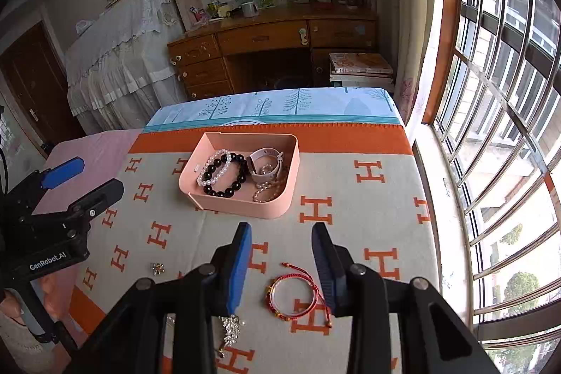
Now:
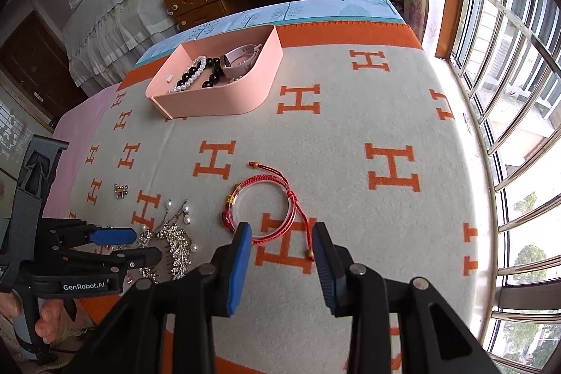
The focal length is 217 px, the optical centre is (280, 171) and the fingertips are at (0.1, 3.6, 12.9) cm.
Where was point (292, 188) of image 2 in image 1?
[315, 283]
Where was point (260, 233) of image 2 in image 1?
[293, 312]
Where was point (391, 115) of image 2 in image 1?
[383, 224]
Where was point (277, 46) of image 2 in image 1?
[297, 156]
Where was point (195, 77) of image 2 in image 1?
[222, 173]
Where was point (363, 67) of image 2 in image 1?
[364, 180]
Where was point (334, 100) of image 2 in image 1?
[342, 212]
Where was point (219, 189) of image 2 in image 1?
[259, 281]
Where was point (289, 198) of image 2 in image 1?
[314, 290]
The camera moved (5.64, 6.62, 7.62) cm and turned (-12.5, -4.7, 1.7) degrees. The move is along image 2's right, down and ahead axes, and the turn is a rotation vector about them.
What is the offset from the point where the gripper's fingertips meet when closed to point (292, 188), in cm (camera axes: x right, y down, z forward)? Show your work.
In image 1: (315, 283)
Lens distortion: too large to triangulate
Estimated depth ≈ 18.5 cm
Right of the camera = (x − centre x) × depth / focal length = (292 − 280) × 18.5 / 217 = 1.0 cm
Down from the camera = (y − centre y) × depth / focal length = (188 − 171) × 18.5 / 217 = 1.4 cm
From the fingertips = (right, down, depth) − fingertips = (1.0, 1.4, 18.5) − (0.1, 3.6, 12.9) = (0.9, -2.2, 5.6) cm
Between the fingers? no
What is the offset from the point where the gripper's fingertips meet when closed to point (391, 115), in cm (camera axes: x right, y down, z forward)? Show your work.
In image 1: (383, 224)
Lens distortion: too large to triangulate
Estimated depth ≈ 19.0 cm
Right of the camera ≈ 11.0 cm
Down from the camera ≈ -5.6 cm
From the fingertips = (right, down, depth) − fingertips = (11.0, -5.6, 19.0) − (0.1, 3.6, 12.9) = (10.9, -9.2, 6.1) cm
Between the fingers? no
